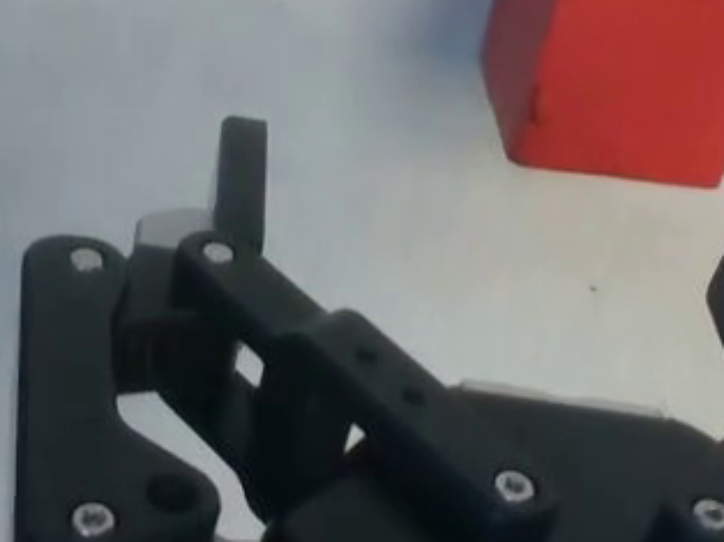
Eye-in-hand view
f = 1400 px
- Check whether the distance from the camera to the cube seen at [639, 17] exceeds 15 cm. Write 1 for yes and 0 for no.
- 1
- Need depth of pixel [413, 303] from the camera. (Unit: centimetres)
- It's roughly 39.6 cm from the lens.
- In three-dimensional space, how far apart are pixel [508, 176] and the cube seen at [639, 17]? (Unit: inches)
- Approximately 3.4 in.
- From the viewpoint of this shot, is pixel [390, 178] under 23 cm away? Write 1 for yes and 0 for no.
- 0
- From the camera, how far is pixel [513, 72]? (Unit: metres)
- 0.318 m.
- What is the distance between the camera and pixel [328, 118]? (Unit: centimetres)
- It's about 36.0 cm away.
